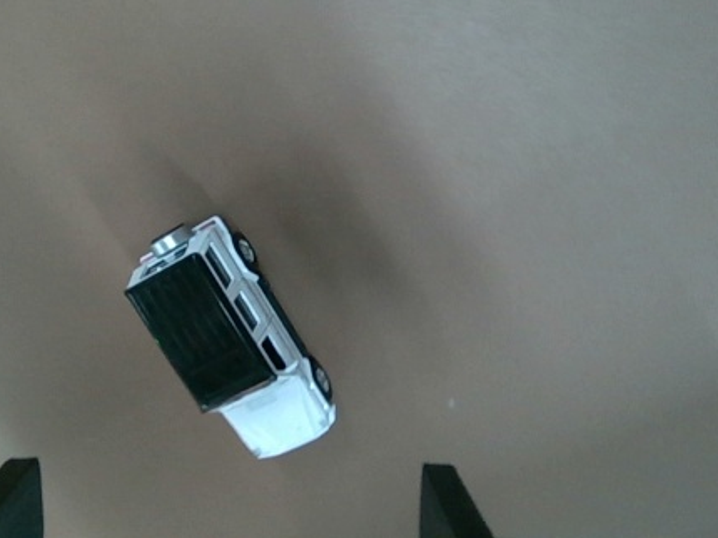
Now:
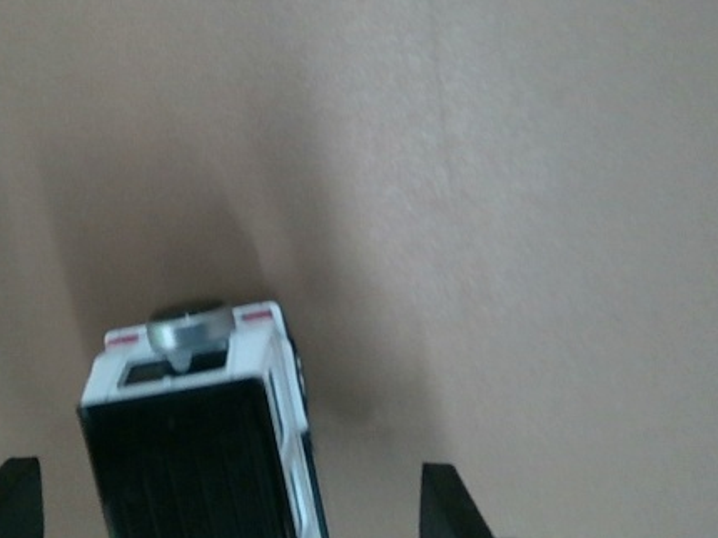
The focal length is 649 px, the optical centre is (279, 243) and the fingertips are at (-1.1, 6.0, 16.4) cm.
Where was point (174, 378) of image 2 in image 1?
[164, 265]
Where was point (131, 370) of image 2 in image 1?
[147, 269]
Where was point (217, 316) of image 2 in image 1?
[179, 232]
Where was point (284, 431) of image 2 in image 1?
[229, 277]
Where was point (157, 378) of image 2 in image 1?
[158, 267]
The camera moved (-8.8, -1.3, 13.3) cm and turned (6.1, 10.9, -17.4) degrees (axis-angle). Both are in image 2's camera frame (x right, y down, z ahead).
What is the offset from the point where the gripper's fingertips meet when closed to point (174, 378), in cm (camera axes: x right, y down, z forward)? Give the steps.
In image 1: (164, 265)
Lens distortion: small
Corrected for the turn = (164, 265) rotated by (-6.1, -10.9, 17.4) degrees = (19, 280)
Shift in x = 19 − 174 = -155 px
Pixels from centre = 19 − 279 = -260 px
Depth = (focal length × move right − pixels from centre × move ahead) ÷ shift = (649 × (-8.8) − (-260) × 13.3) ÷ (-155) = (-5711.2 − (-3458)) ÷ (-155) = -2253.2 ÷ (-155) = 14.5 cm
Right of the camera = (x − centre x) × depth ÷ focal length = (174 − 279) × 14.5 ÷ 649 = -2.3 cm
Down from the camera = (y − centre y) × depth ÷ focal length = (378 − 243) × 14.5 ÷ 649 = 3.0 cm
From the fingertips = (right, down, depth) − fingertips = (-2.3, 3.0, 14.5) − (-1.1, 6.0, 16.4) = (-1.2, -3.0, -1.9) cm
Between the fingers? no
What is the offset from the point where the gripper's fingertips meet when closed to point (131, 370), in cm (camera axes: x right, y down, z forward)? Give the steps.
In image 1: (147, 269)
Lens distortion: small
Corrected for the turn = (147, 269) rotated by (-6.1, -10.9, 17.4) degrees = (-1, 278)
Shift in x = -1 − 131 = -132 px
Pixels from centre = -1 − 279 = -280 px
Depth = (focal length × move right − pixels from centre × move ahead) ÷ shift = (649 × (-8.8) − (-280) × 13.3) ÷ (-132) = (-5711.2 − (-3724)) ÷ (-132) = -1987.2 ÷ (-132) = 15.1 cm
Right of the camera = (x − centre x) × depth ÷ focal length = (131 − 279) × 15.1 ÷ 649 = -3.4 cm
Down from the camera = (y − centre y) × depth ÷ focal length = (370 − 243) × 15.1 ÷ 649 = 3.0 cm
From the fingertips = (right, down, depth) − fingertips = (-3.4, 3.0, 15.1) − (-1.1, 6.0, 16.4) = (-2.3, -3.0, -1.3) cm
Between the fingers? no
